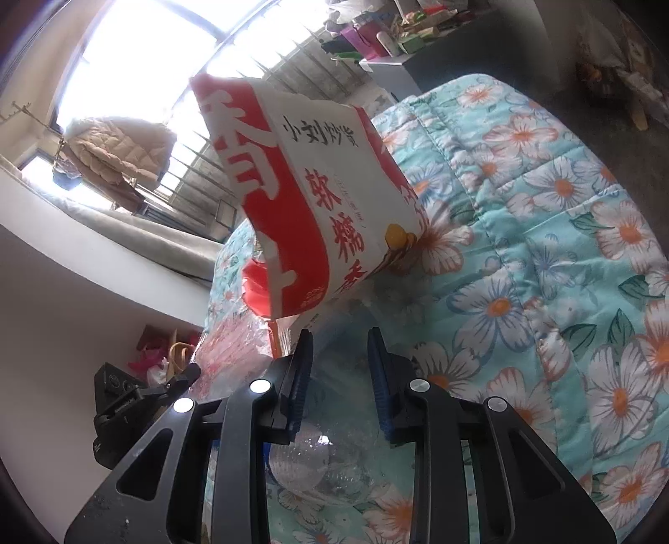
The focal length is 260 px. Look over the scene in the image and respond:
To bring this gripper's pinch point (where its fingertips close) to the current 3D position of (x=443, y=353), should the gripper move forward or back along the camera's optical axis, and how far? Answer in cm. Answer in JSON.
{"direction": "forward", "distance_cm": 3.1}

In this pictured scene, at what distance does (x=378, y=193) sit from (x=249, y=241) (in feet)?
1.09

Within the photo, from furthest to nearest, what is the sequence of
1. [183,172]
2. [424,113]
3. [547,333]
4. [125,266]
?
1. [183,172]
2. [125,266]
3. [424,113]
4. [547,333]

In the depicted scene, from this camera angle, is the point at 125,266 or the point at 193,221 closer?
the point at 125,266

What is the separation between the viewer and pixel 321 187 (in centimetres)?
11.3

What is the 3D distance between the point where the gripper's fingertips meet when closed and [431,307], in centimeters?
8.4

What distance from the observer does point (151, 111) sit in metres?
1.34

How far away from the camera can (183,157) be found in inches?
69.43

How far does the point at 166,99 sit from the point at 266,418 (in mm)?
2368

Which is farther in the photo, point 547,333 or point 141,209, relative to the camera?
point 141,209

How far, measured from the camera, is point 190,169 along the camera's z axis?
6.130 ft

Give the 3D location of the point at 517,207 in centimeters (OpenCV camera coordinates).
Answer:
(14.3, -5.5, 16.7)

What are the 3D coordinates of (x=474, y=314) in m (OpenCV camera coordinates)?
(0.090, 0.026, 0.156)

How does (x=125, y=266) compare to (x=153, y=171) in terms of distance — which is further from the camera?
(x=153, y=171)

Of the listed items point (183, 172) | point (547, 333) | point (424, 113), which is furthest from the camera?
point (183, 172)

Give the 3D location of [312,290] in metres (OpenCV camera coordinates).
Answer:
(-0.012, 0.006, 0.107)

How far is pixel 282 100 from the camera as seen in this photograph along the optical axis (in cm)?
10.5

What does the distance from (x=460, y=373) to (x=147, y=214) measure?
189.8 centimetres

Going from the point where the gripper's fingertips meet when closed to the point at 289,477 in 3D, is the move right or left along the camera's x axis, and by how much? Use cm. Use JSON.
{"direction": "left", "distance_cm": 3.6}

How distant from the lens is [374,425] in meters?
0.16

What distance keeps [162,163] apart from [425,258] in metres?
1.97

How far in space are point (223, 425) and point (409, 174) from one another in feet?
0.84

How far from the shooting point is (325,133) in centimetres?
13.2

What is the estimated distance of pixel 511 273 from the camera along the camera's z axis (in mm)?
147

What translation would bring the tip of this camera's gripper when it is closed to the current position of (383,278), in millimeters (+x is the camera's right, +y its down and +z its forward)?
(35, -34, 91)

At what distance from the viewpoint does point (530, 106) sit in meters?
0.18

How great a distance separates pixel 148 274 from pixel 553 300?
1.50 meters
